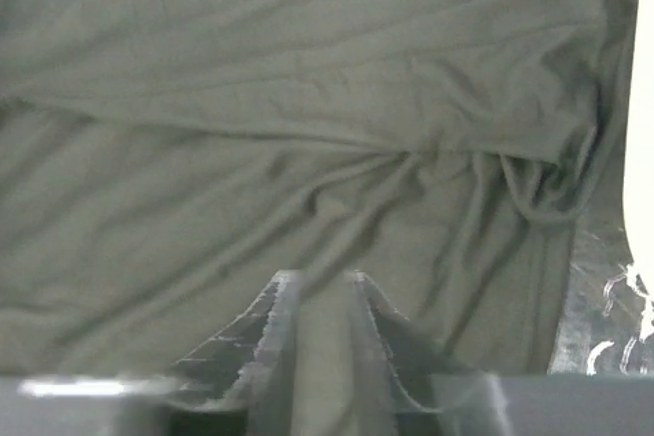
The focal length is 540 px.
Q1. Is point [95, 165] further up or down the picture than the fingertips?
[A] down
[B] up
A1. [B] up

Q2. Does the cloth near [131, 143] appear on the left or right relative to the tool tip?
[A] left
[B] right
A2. [A] left

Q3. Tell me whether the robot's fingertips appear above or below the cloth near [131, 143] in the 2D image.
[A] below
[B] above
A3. [A] below

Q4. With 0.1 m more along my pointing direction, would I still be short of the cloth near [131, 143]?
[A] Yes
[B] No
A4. [A] Yes

